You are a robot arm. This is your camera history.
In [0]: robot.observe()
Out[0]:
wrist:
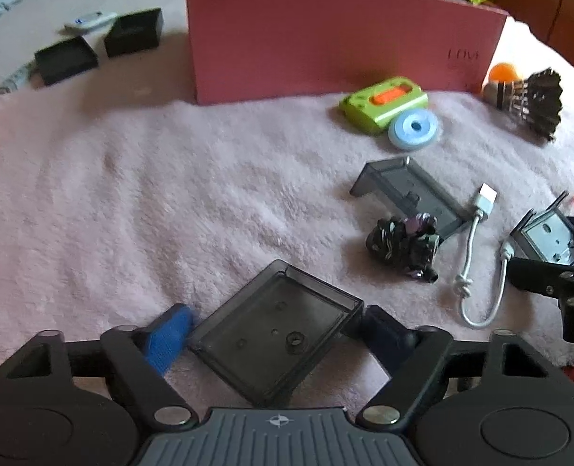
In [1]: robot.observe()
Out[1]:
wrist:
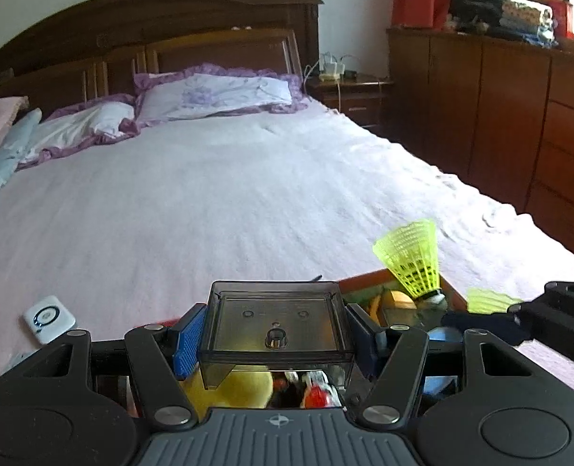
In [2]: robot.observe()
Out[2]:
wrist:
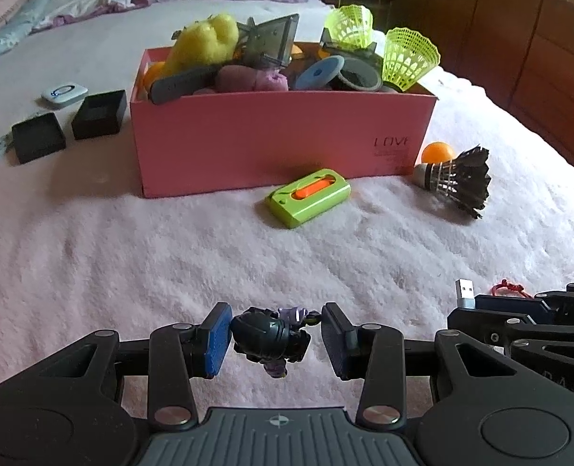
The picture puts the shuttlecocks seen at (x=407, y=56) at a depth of 30 cm.
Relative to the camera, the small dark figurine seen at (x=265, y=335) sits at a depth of 13 cm.
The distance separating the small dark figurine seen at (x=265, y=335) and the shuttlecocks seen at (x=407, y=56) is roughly 29 cm.
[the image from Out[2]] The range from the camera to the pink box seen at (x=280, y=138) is 29 cm.
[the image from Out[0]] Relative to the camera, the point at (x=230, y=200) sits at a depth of 19 cm.
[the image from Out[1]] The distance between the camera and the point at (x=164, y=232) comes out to 58 cm.
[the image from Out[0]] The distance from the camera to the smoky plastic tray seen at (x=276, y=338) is 14 cm.
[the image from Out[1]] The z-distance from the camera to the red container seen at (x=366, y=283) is 30 cm.
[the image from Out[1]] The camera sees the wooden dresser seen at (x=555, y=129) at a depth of 99 cm.
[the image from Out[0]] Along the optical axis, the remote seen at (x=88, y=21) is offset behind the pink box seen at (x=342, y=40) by 14 cm.
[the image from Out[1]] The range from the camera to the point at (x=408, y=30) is 165 cm.
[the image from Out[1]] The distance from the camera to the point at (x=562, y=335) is 12 cm.
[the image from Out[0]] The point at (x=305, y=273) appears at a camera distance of 16 cm.
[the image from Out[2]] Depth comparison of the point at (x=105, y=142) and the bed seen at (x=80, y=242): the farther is the point at (x=105, y=142).
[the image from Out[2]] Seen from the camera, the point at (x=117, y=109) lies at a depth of 37 cm.
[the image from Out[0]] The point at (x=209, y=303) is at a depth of 16 cm.
